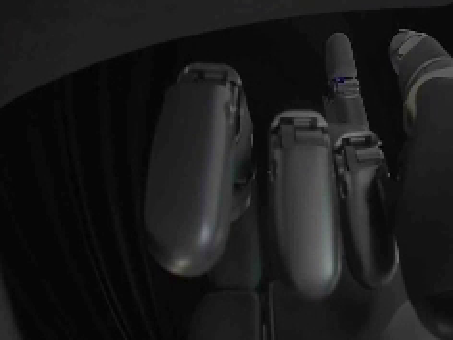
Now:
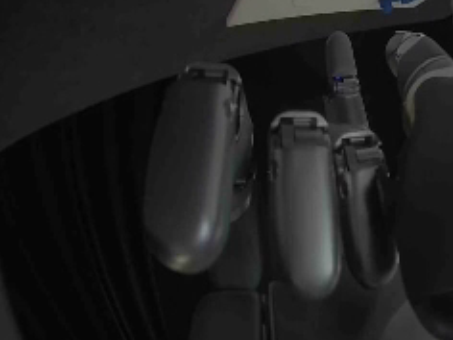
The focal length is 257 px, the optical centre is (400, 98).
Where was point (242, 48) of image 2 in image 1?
[240, 17]
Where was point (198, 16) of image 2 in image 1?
out of view
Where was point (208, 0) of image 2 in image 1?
out of view
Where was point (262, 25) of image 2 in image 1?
out of view
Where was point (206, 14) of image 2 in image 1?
out of view
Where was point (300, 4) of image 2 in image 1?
out of view
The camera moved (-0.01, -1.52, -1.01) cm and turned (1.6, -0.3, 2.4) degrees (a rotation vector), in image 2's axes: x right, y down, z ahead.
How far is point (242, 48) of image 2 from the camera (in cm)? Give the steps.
In image 1: (240, 17)
Lens distortion: too large to triangulate
Estimated depth ≈ 30.5 cm
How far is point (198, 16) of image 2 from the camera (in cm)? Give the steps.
In image 1: out of view, so can't triangulate
Estimated depth ≈ 18.9 cm
